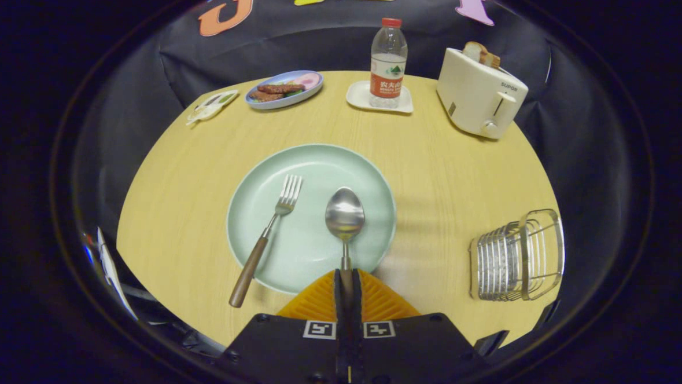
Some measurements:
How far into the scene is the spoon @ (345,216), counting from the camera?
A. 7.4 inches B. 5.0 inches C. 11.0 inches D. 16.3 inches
A. 7.4 inches
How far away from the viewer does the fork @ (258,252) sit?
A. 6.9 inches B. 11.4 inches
A. 6.9 inches
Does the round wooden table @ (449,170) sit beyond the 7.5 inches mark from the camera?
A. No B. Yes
B. Yes
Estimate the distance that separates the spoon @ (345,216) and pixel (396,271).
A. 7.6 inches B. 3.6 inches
B. 3.6 inches
